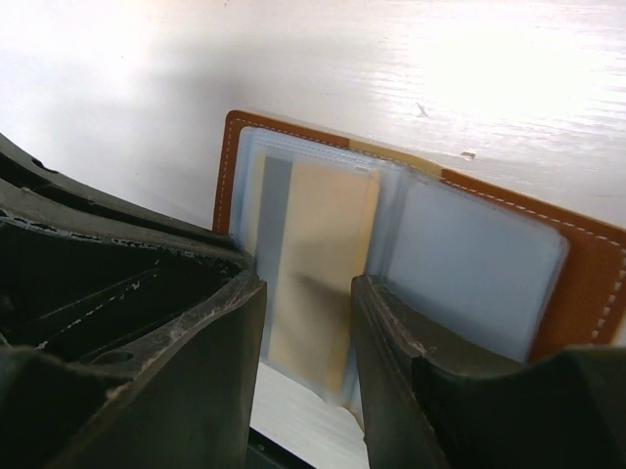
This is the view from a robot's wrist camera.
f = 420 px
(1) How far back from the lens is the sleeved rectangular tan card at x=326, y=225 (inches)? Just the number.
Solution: 6.3
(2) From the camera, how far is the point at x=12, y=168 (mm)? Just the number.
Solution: 139
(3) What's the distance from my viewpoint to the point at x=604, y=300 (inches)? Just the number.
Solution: 4.8
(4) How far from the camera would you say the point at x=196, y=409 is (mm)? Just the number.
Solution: 73
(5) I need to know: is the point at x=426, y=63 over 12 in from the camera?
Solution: no
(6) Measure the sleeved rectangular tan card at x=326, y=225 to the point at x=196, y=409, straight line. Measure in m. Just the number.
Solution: 0.096
